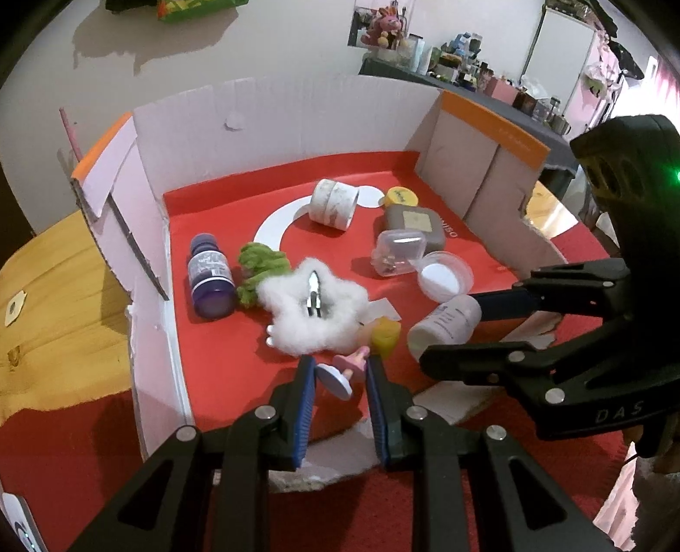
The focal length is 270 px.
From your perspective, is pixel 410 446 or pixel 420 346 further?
pixel 420 346

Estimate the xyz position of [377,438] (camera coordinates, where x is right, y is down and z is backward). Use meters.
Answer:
(0.013, 0.054, -0.076)

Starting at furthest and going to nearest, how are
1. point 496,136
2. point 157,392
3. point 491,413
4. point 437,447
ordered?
point 496,136
point 491,413
point 157,392
point 437,447

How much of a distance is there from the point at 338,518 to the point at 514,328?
0.554ft

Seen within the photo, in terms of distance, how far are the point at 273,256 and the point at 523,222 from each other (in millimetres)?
199

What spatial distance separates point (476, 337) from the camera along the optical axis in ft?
0.514

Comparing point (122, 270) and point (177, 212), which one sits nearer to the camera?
point (122, 270)

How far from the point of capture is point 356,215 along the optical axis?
225 millimetres

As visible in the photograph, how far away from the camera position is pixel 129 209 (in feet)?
0.371

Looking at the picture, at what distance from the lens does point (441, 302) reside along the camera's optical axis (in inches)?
6.36

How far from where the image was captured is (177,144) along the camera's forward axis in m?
0.155

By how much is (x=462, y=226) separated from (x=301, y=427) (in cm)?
22.7

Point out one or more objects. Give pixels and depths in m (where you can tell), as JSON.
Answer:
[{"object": "wooden table", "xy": [45, 272]}, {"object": "dark counter", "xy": [481, 99], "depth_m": 0.737}, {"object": "cluttered dark shelf", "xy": [470, 55]}, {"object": "green printed bag", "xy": [196, 4]}, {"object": "pale plaster wall", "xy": [296, 42]}, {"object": "pink plush toy", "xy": [385, 27]}]

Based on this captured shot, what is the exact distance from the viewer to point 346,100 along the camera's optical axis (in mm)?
192

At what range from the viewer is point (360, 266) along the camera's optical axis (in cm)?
18.9

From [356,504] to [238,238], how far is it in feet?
0.635

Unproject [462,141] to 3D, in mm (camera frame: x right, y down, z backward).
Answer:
(117, -132, -215)

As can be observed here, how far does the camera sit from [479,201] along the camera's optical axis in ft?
0.729
